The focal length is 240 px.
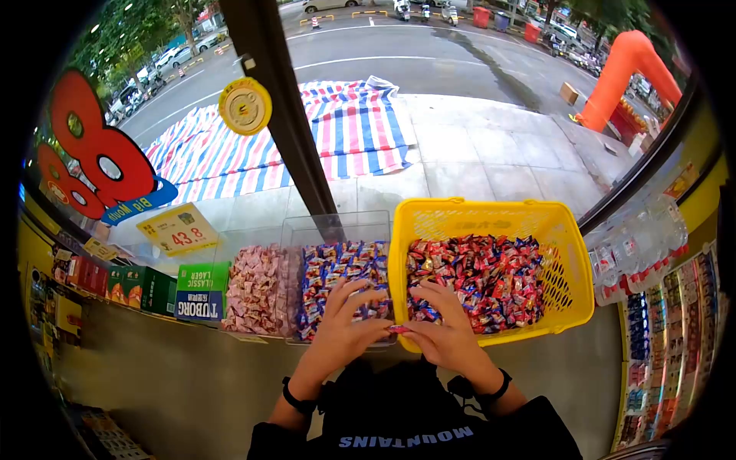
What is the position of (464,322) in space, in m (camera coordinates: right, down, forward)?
(0.120, 0.114, 0.293)

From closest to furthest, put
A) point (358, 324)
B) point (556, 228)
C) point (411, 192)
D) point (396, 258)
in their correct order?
1. point (358, 324)
2. point (396, 258)
3. point (556, 228)
4. point (411, 192)

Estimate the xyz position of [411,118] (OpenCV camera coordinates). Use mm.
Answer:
(409, -1434, 2519)

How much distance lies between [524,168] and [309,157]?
8.575ft

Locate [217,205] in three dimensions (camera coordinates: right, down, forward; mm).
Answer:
(-1600, -335, 1950)

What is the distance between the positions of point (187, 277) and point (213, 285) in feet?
0.51

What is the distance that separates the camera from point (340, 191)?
2.05 m

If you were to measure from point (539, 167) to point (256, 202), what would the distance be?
3210 millimetres

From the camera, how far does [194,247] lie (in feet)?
2.08

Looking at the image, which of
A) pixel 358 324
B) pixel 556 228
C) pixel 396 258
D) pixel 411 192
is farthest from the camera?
pixel 411 192

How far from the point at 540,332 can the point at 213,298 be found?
97.2cm

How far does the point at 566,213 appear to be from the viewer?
45.3 cm

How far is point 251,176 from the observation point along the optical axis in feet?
7.22

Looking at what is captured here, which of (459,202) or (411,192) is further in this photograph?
(411,192)

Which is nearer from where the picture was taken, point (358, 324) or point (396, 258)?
point (358, 324)

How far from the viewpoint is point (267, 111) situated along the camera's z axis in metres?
0.26

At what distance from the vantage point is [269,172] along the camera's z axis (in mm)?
2189

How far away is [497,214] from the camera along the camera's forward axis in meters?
0.52

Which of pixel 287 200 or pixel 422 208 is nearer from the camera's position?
pixel 422 208

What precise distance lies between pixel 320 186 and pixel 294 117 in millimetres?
218

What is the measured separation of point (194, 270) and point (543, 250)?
1226 millimetres

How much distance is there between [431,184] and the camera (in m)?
2.03

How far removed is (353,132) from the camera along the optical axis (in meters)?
2.44
